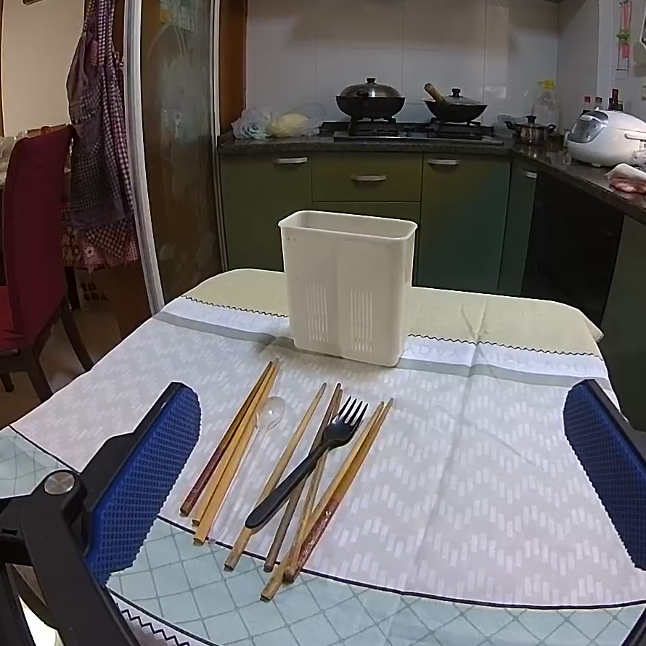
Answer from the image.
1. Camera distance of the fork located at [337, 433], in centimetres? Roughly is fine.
Looks like 40 cm.
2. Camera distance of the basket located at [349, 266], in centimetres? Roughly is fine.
Looks like 47 cm.
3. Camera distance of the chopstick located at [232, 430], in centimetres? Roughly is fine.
Looks like 40 cm.
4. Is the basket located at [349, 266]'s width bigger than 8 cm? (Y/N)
Y
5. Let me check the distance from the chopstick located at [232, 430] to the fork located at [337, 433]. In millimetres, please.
Straight line: 103 mm.
